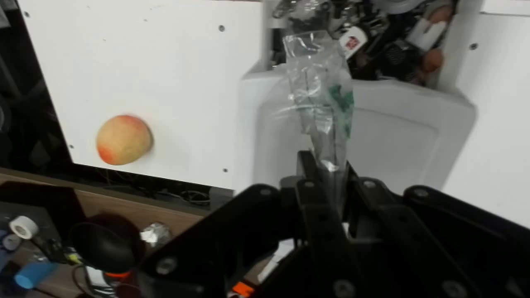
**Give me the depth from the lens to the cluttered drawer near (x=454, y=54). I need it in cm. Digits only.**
34.8

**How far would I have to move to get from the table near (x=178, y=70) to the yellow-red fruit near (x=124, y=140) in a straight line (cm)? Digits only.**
12.9

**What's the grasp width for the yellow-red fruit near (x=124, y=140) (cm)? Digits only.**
8.2

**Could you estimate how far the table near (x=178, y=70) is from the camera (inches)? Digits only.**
16.9

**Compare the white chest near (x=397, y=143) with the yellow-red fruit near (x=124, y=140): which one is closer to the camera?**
white chest

